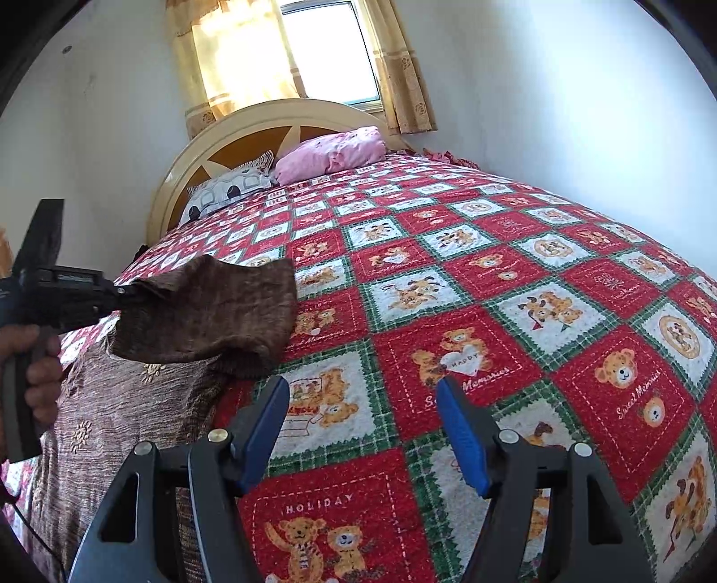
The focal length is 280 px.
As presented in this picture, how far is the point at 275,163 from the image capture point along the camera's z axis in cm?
141.1

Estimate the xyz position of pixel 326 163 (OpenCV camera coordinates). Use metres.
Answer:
(-0.162, -0.667, 1.139)

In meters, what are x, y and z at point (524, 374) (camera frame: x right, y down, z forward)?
(0.095, 0.038, 0.137)

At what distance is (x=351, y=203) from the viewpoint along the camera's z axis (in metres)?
0.592

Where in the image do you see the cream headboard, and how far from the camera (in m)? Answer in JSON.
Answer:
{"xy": [269, 121], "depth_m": 1.287}

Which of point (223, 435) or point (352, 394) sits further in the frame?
point (352, 394)

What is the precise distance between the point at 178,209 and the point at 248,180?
2.185 ft

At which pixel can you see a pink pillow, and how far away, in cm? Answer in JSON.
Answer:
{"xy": [332, 153], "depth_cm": 112.8}

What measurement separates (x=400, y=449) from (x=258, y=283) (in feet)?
0.790

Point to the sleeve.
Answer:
(211,314)

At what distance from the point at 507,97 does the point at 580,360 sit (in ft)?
6.116

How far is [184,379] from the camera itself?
203 millimetres

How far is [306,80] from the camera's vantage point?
4.155 ft

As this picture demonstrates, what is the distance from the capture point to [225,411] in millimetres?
166

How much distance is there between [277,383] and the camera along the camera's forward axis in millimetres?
103

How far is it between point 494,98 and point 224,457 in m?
2.081

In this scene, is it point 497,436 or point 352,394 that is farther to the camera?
point 352,394

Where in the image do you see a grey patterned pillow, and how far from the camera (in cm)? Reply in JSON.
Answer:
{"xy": [229, 193], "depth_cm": 122.1}

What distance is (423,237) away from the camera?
357 millimetres

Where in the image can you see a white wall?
[560, 99]

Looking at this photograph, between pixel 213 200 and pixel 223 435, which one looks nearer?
pixel 223 435

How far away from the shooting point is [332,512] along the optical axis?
10.0 centimetres
